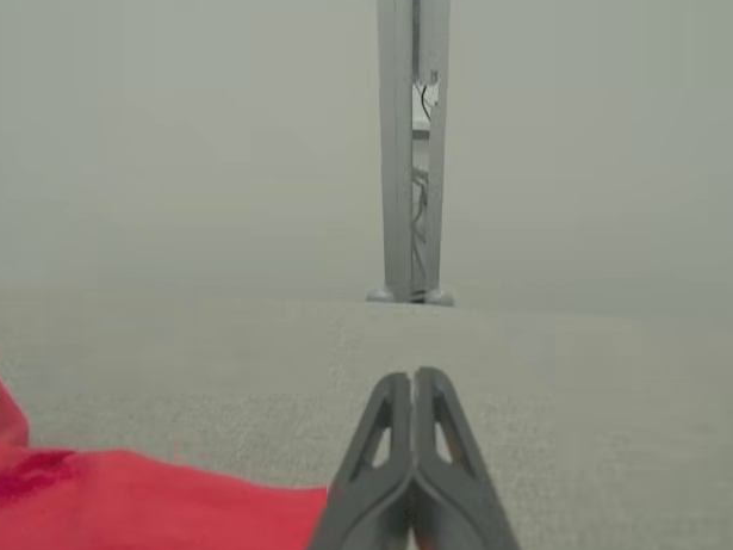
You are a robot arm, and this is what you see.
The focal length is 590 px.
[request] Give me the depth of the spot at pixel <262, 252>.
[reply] 76.1 cm
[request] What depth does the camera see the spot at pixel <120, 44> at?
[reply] 70.6 cm
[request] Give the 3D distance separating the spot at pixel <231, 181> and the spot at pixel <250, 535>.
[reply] 58.4 cm
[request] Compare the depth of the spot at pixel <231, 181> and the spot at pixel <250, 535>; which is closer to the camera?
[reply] the spot at pixel <250, 535>
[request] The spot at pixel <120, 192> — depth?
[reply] 77.5 cm
